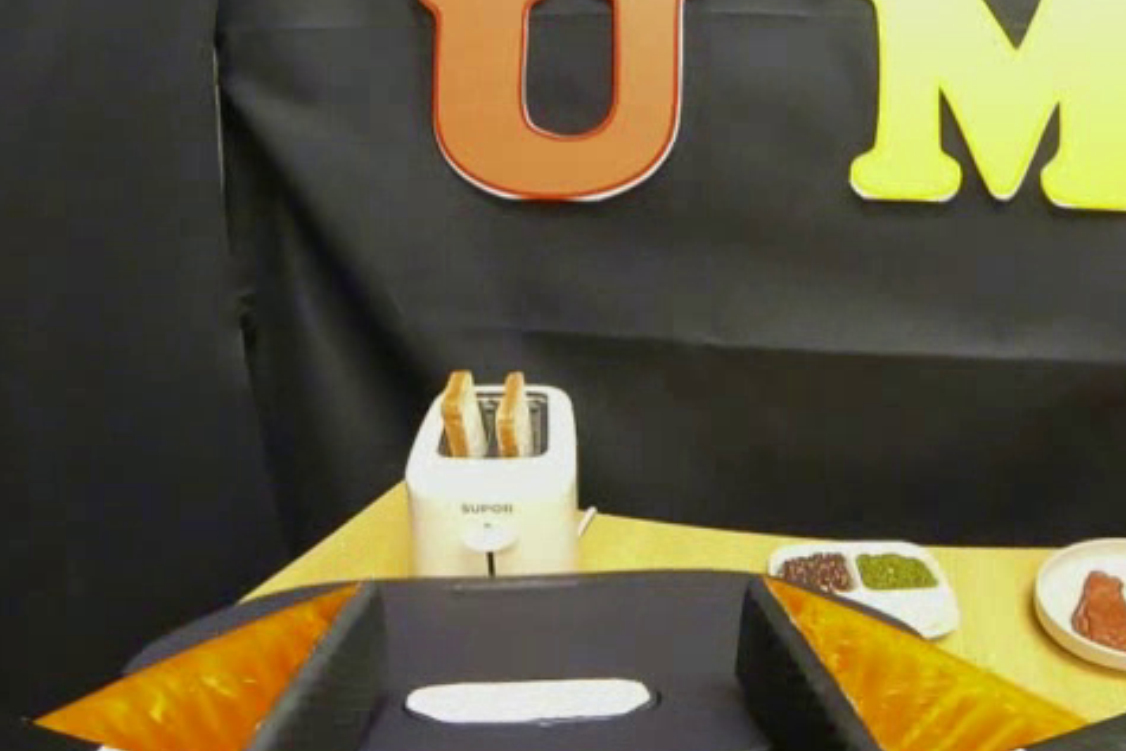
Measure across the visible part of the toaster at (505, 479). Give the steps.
Physical size ~ 11.6 cm
Edge pixels: (406, 484), (576, 477)
Apparent size = sqrt((576 - 406)**2 + (484 - 477)**2) = 170 px
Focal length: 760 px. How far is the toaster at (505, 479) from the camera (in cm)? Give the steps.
Distance = focal length * physical size / apparent size = 760 * 11.6 / 170 = 51.9 cm
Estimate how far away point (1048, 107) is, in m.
0.62
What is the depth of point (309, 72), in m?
0.79
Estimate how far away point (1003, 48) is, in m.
0.63
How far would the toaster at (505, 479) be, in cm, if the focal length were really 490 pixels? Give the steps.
Distance = focal length * physical size / apparent size = 490 * 11.6 / 170 = 33.4 cm
